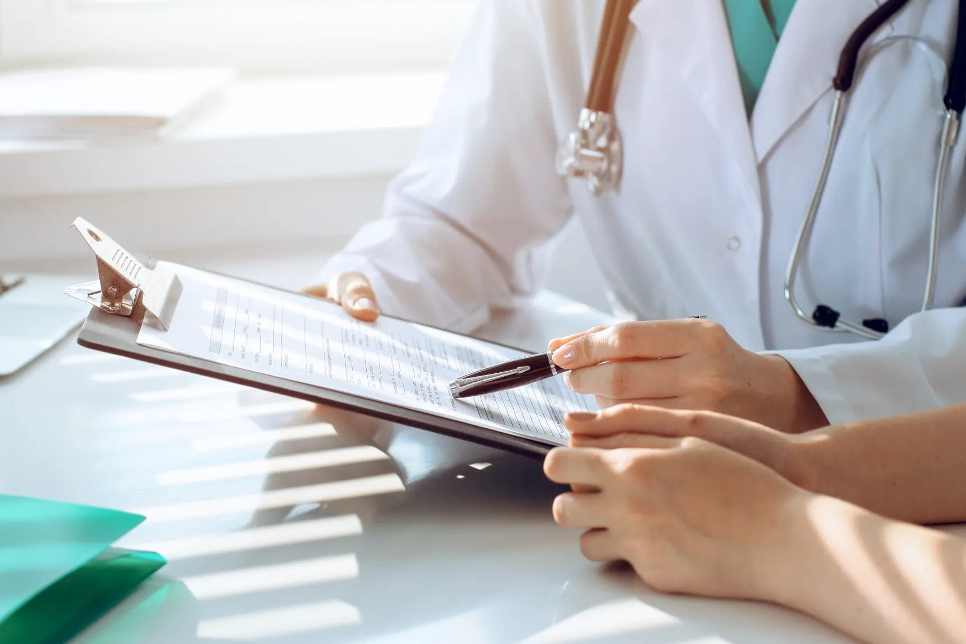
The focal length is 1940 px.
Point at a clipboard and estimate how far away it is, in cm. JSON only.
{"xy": [156, 289], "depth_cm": 112.0}
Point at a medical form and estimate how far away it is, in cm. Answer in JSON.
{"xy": [352, 355], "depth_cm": 115.3}
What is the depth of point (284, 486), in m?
1.12
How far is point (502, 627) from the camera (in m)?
0.97
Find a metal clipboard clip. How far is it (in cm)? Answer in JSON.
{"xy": [124, 281], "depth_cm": 108.2}
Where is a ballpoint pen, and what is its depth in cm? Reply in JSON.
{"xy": [506, 375], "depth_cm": 111.1}
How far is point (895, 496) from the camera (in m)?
1.04
